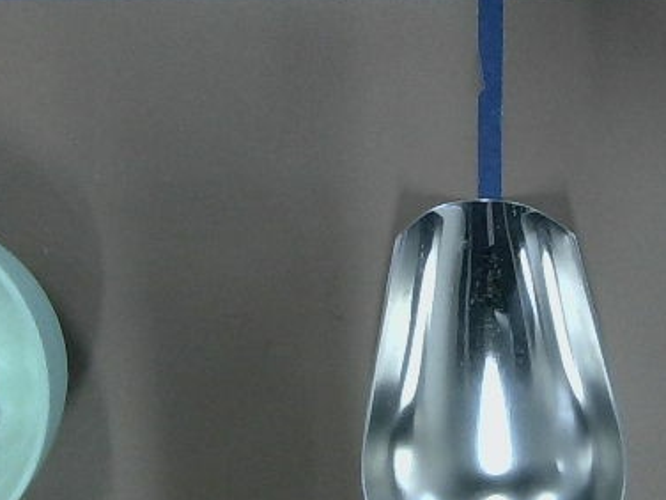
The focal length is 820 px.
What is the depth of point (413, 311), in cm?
32.4
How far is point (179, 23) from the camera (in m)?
0.337
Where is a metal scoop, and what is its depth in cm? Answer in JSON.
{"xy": [493, 454], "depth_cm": 31.6}
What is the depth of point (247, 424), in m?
0.344
